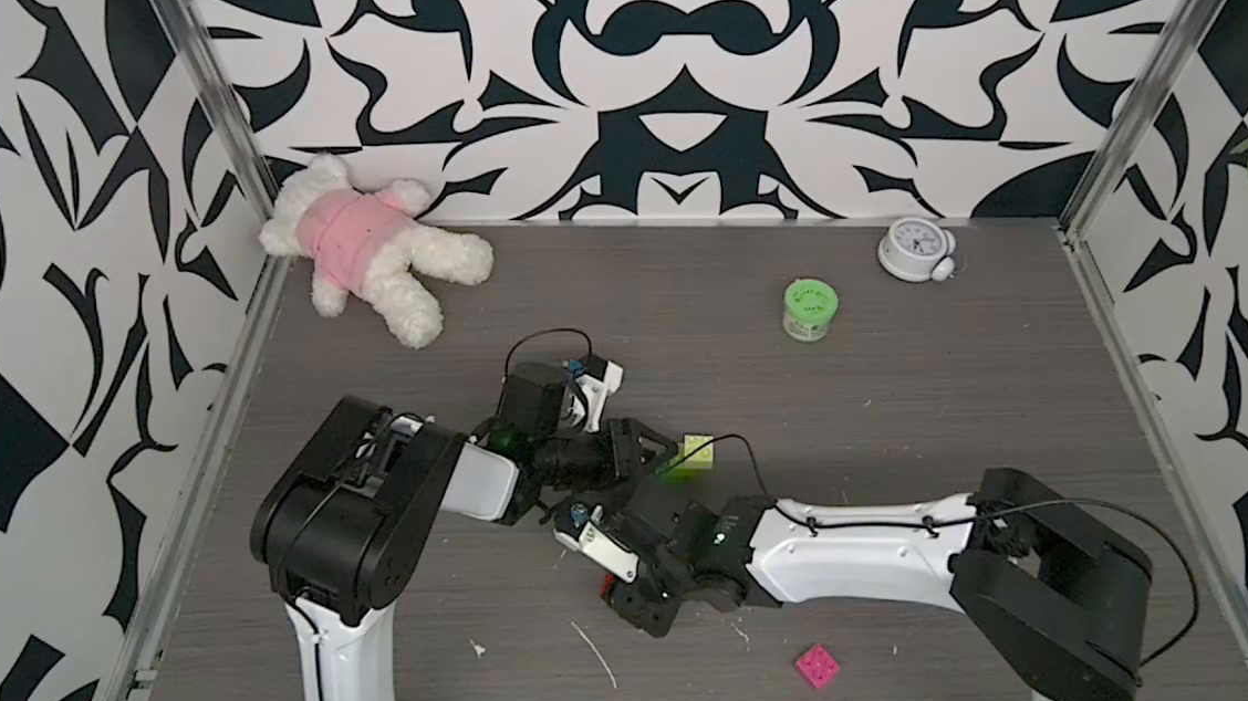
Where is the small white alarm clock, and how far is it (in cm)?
(918, 249), 115.6 cm
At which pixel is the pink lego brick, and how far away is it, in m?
(817, 667), 0.821 m
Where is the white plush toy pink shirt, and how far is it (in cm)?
(356, 240), 108.0 cm
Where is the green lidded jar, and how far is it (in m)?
(810, 303), 1.080 m
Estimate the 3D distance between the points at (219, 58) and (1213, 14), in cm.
120.5
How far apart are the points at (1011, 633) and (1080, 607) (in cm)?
5.4
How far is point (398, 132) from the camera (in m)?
1.16
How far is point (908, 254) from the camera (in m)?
1.15
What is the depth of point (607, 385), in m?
0.94
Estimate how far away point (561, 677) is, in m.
0.84
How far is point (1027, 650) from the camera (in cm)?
47.9
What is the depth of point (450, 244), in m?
1.14
